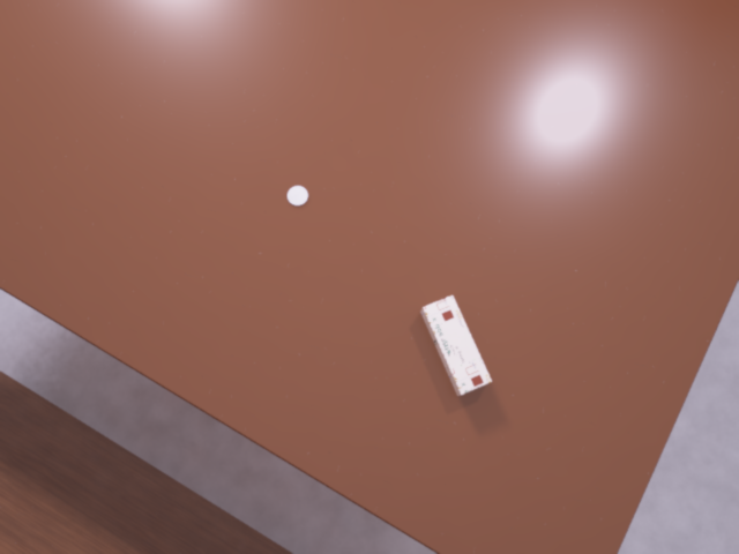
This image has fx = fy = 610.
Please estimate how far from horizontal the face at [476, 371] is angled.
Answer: approx. 0 degrees
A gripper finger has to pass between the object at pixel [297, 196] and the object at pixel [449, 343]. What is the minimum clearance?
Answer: approx. 19.0 cm
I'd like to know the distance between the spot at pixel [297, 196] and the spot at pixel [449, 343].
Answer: approx. 25.2 cm
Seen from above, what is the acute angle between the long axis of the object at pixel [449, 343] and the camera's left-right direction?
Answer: approx. 67 degrees
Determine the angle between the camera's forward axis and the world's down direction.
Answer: approx. 13 degrees
